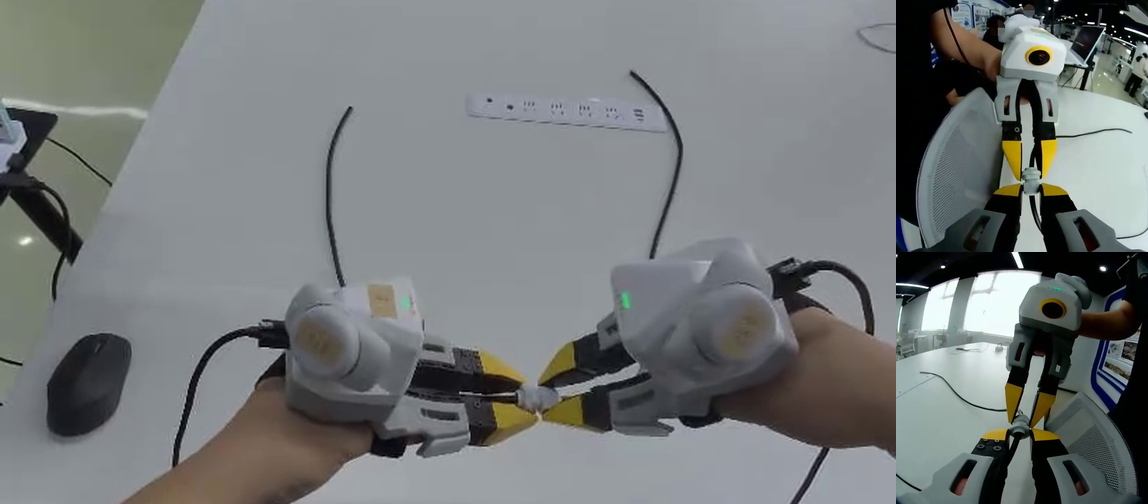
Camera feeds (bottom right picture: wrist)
Looking through the camera, the gland at (x=1018, y=428) is about 4.3 inches away.
The picture puts the spot at pixel (x=1004, y=403) at a depth of 16.7 inches.
A straight line from the spot at pixel (x=1107, y=419) to the gland at (x=1018, y=428) would be 8.2 inches long.
Looking through the camera, the spot at pixel (x=970, y=427) is about 10.8 inches away.
The vector from the spot at pixel (x=1004, y=403) to the spot at pixel (x=1004, y=304) has a length of 101.4 inches.
The direct distance between the spot at pixel (x=1011, y=310) and the spot at pixel (x=970, y=427) works out to 102.0 inches.
Between the spot at pixel (x=999, y=331) and the spot at pixel (x=1107, y=419), the lens is nearest to the spot at pixel (x=1107, y=419).
